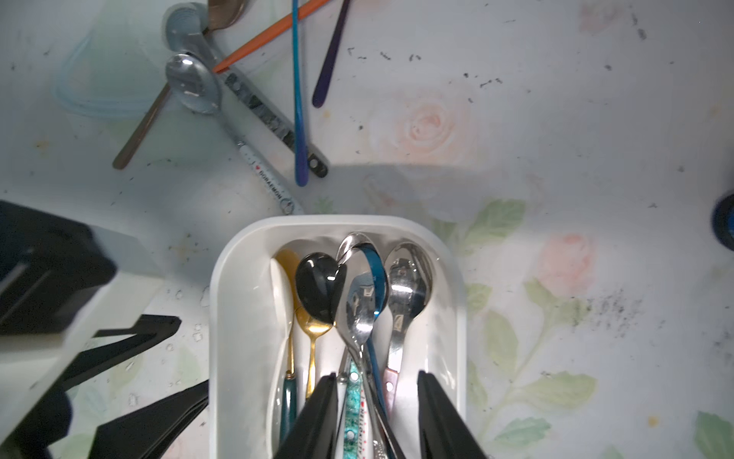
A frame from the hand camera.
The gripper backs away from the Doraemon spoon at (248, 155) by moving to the right.
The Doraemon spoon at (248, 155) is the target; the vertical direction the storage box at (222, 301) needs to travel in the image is up.
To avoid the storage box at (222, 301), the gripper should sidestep right.
